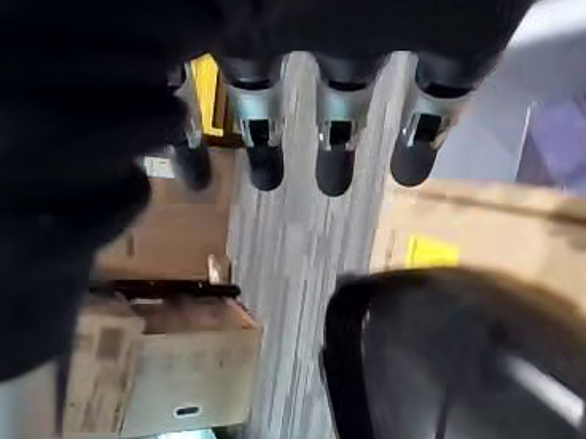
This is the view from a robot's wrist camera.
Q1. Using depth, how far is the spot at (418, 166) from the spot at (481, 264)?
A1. Roughly 126 mm in a straight line.

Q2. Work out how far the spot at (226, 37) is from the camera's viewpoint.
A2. The spot at (226, 37) sits about 76 mm away.

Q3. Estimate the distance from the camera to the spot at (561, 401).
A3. The camera is 180 mm from the spot at (561, 401).

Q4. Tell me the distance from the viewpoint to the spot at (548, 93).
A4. Somewhere near 335 mm.

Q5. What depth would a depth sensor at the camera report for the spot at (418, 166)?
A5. I'd say 156 mm.

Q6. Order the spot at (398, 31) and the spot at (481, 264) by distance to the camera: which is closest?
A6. The spot at (398, 31) sits closer.

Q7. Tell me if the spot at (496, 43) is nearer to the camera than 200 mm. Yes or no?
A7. Yes.

